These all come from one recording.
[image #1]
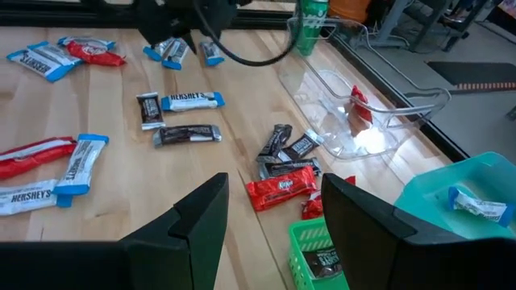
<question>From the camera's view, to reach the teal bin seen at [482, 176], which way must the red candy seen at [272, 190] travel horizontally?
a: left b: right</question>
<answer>b</answer>
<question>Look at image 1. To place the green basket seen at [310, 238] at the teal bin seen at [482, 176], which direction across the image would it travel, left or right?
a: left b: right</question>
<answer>b</answer>
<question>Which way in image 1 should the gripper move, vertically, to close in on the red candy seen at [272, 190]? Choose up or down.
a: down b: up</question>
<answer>a</answer>
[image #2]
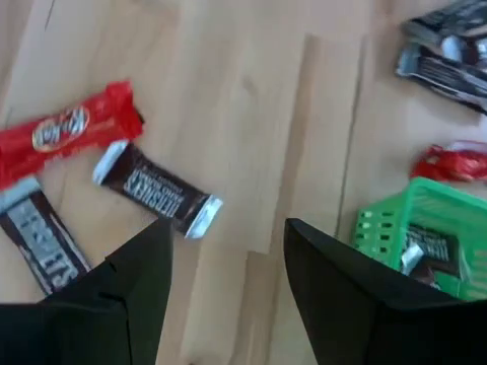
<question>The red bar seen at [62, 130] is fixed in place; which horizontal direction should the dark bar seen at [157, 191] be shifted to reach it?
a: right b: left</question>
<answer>b</answer>
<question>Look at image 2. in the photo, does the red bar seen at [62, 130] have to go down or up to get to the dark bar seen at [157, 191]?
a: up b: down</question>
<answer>b</answer>
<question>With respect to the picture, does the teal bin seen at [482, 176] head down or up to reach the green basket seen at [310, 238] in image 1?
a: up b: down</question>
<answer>b</answer>
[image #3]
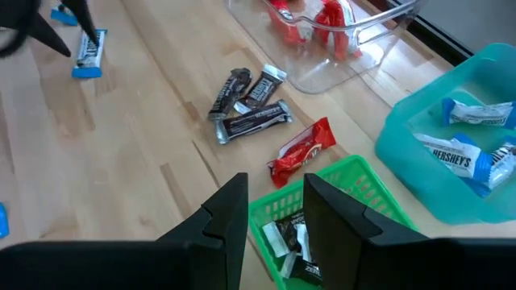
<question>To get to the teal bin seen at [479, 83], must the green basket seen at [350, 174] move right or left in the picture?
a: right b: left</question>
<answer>a</answer>
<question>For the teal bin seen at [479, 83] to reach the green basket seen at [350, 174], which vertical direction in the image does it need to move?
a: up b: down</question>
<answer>b</answer>
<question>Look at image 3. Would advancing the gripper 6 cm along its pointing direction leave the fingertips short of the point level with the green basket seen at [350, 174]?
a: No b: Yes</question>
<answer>b</answer>
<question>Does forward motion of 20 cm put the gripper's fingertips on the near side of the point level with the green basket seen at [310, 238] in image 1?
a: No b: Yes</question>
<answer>a</answer>
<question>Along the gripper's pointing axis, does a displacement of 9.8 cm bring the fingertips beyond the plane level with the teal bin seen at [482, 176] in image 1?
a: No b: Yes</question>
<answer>a</answer>
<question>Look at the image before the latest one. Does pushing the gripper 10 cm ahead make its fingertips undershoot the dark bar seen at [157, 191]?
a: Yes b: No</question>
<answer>b</answer>
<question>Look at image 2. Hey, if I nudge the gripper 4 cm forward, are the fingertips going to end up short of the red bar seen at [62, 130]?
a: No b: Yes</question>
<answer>b</answer>
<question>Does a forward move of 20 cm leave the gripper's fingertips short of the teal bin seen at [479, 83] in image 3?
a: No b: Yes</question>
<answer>b</answer>
